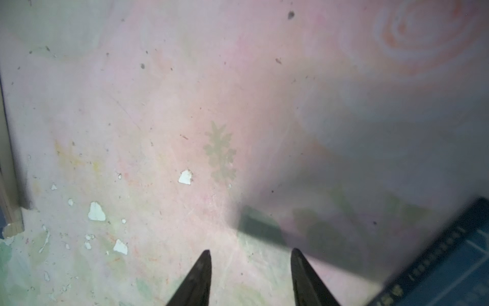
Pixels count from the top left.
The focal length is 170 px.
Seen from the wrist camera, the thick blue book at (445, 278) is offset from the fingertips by 8.8cm right.
